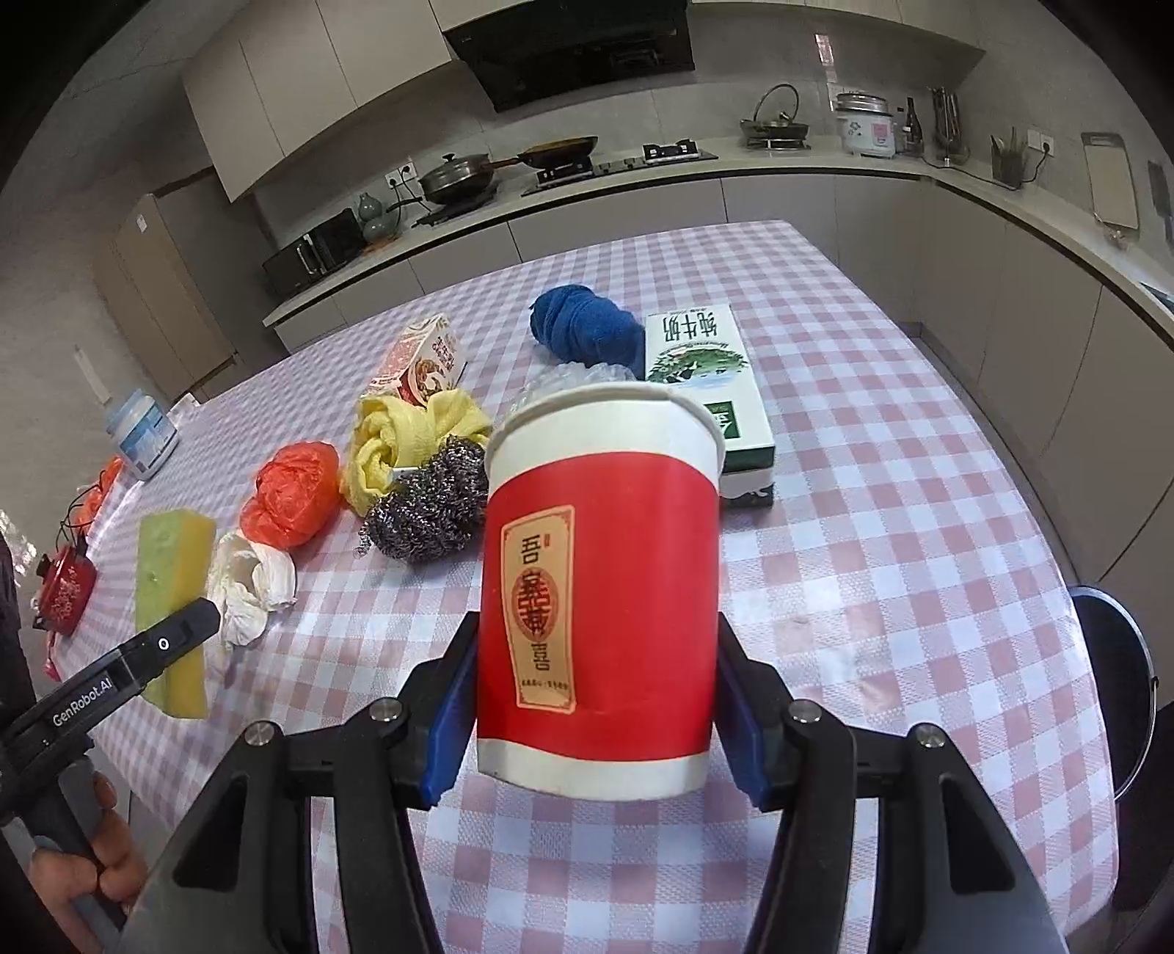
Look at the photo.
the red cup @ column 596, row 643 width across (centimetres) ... 4.8
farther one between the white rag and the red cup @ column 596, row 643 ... white rag
